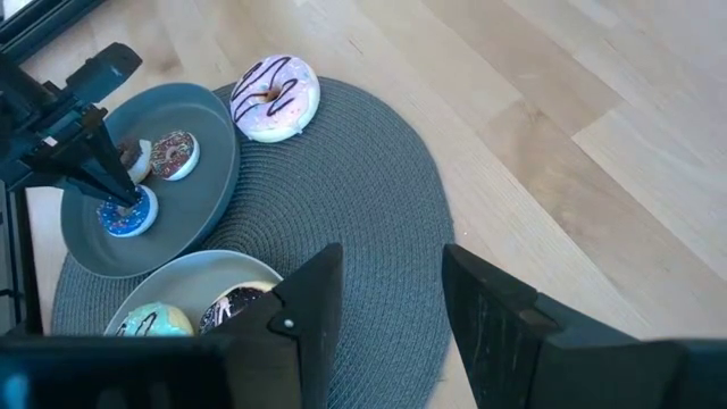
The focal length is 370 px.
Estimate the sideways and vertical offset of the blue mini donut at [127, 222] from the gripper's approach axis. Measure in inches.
left: 8.8 inches, then down: 2.9 inches

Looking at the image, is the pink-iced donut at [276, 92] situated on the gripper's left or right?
left

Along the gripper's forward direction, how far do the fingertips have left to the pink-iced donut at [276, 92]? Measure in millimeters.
234 millimeters

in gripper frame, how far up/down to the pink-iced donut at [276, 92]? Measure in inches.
up: 1.4 inches

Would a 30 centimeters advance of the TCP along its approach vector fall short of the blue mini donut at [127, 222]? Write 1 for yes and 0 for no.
0

